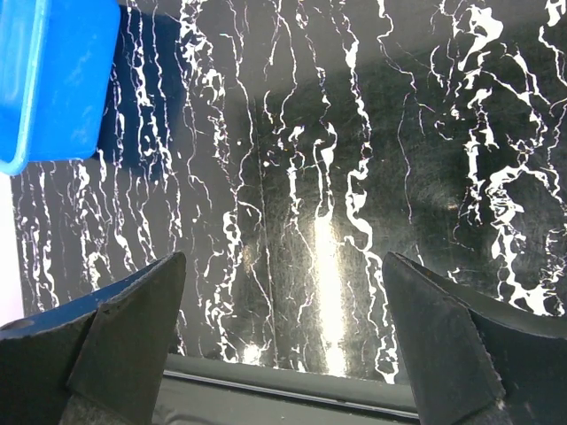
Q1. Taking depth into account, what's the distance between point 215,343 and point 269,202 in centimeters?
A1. approx. 21.4 cm

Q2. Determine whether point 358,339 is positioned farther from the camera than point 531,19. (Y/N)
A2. Y

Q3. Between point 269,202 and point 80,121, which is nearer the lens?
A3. point 269,202

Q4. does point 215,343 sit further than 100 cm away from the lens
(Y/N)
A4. N

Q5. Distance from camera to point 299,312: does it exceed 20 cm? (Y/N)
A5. Y

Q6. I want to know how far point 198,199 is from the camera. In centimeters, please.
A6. approx. 47.9 cm

